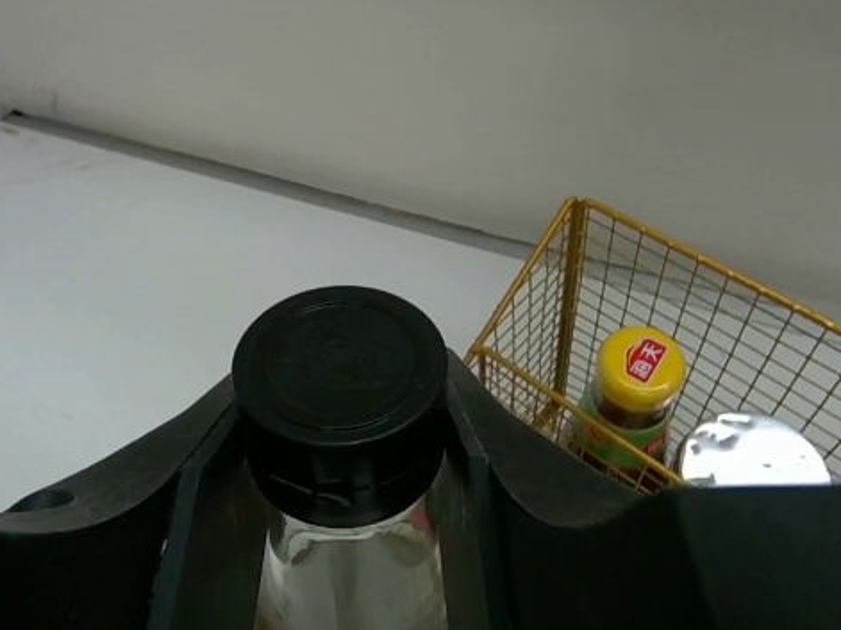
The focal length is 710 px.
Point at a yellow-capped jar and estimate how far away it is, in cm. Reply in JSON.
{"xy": [640, 373], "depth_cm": 26.4}
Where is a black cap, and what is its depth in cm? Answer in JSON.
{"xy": [343, 364], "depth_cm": 10.7}
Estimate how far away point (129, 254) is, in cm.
66.9
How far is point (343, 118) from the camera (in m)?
0.612
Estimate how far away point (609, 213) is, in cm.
30.3
